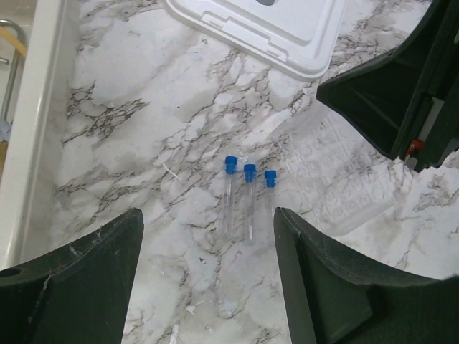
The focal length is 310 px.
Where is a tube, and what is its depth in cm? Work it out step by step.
Pixel: (248, 168)
Endpoints: (250, 164), (250, 244)
Span in the image = 244 - 164 = 80 px
Actual span: about 8.3 cm
Depth = focal length * actual span / span in the image = 310 * 8.3 / 80 = 32.2 cm
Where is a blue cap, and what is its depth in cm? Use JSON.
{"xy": [232, 159], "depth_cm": 32.4}
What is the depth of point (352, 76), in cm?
20.4
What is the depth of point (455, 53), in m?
0.139
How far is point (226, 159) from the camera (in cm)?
32.6
